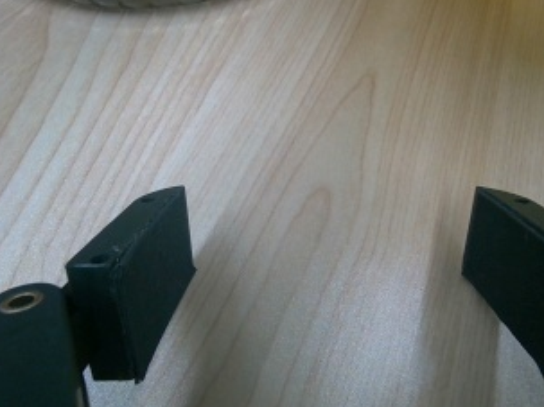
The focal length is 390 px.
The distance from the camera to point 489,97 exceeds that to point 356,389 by 38 millimeters.
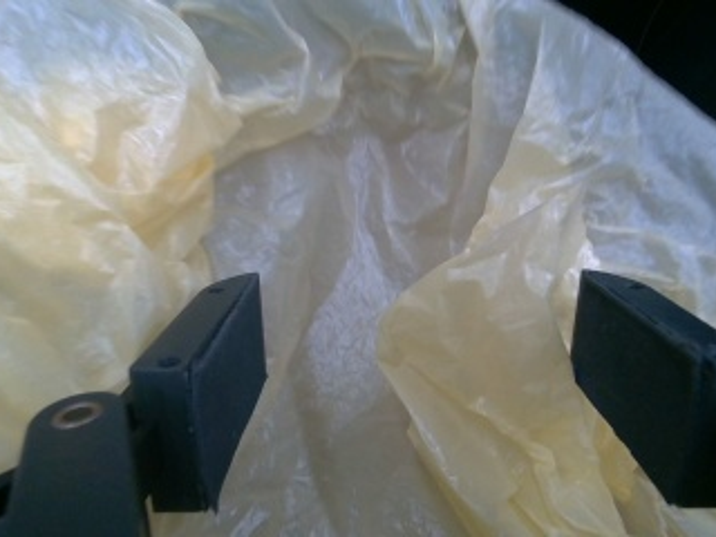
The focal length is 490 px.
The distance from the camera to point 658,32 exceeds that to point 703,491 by 1202 millimeters.
